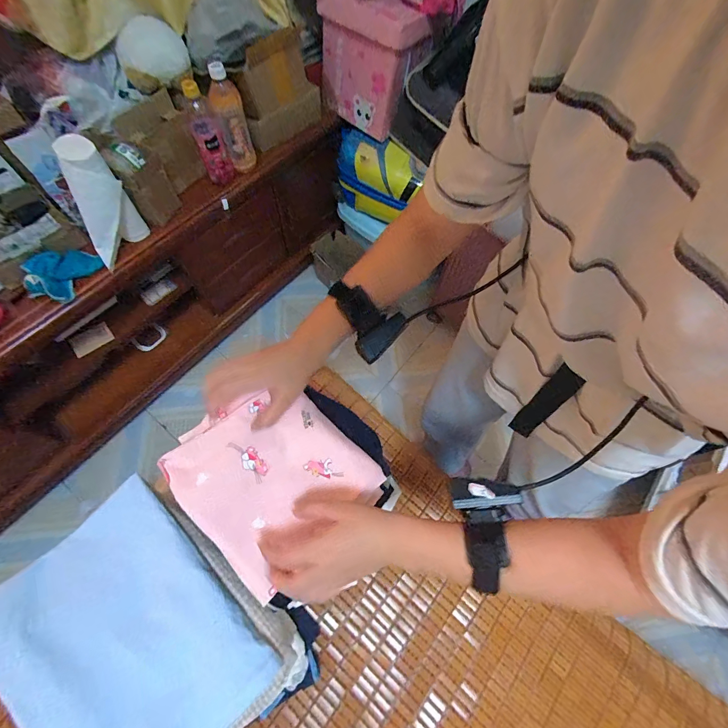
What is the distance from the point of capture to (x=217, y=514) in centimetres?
39.7

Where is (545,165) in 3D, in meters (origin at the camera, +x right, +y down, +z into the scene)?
(0.118, -0.129, 0.233)

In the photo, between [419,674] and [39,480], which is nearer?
[419,674]

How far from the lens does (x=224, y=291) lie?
3.981ft

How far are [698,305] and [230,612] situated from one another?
543 millimetres

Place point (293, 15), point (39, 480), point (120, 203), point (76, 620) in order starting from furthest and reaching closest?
point (39, 480), point (293, 15), point (120, 203), point (76, 620)

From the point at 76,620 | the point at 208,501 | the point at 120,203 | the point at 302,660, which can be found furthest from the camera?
the point at 120,203

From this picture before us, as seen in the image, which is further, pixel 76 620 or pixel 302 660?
pixel 302 660

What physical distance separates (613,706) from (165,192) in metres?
1.261

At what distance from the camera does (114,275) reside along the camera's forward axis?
77.9 cm

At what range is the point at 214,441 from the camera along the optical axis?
0.437 meters

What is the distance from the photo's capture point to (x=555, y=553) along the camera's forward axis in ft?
0.966

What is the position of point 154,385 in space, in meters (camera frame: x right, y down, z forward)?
(-0.700, 0.072, 1.198)

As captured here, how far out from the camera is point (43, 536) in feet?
3.611

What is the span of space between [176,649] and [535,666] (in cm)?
53.9

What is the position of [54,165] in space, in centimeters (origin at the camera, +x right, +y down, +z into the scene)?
(-61.2, -39.1, 70.7)

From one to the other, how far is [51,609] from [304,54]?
3.899ft

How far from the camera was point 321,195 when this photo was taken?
1.218 meters

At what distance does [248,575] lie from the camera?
0.378m

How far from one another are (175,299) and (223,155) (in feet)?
1.448

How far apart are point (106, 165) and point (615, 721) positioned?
127.8cm

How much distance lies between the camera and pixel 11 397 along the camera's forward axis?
876 mm

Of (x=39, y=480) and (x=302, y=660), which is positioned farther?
(x=39, y=480)
